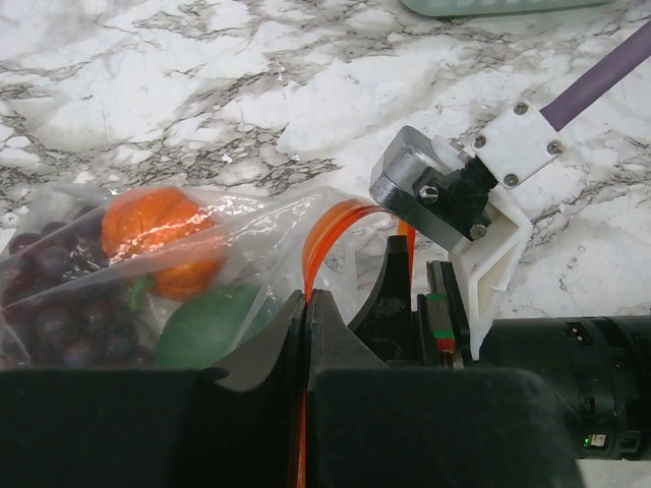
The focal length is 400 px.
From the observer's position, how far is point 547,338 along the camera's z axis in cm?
15.5

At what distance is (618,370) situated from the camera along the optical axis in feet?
0.47

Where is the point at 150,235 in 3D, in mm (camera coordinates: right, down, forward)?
(-114, -9, 252)

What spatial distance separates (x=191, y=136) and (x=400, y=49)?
0.648ft

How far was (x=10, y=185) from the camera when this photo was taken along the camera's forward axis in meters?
0.30

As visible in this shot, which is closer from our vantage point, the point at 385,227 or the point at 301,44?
the point at 385,227

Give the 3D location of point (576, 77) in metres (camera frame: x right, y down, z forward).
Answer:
(0.225, -0.157, 0.359)

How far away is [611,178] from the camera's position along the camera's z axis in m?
0.34

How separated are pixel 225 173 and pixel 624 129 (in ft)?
1.14

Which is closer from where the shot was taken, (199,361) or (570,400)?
(570,400)

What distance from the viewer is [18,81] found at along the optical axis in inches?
12.65

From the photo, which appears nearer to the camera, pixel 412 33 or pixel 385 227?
pixel 385 227

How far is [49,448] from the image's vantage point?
29 mm

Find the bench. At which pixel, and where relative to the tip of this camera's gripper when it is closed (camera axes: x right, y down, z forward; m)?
(203, 92), offset (-0.097, -0.150, 0.181)

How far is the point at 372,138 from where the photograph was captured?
331 mm

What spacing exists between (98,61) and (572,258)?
423 mm

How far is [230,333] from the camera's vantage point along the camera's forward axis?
0.25 meters

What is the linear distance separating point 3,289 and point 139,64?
0.675 feet

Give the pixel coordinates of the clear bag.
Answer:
(254, 219)
